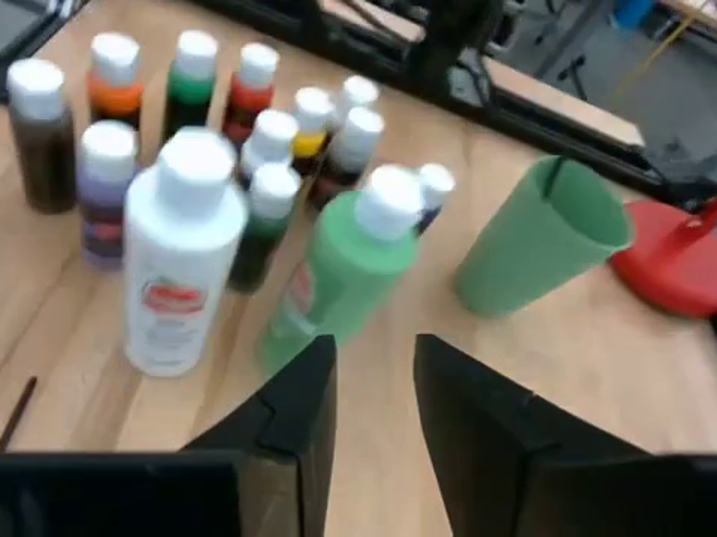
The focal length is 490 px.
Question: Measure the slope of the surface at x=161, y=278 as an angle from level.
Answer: 90 degrees

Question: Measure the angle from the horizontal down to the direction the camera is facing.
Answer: 48 degrees

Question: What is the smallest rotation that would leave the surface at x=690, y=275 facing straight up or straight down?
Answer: 8 degrees

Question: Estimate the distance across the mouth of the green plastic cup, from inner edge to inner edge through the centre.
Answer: 74 mm

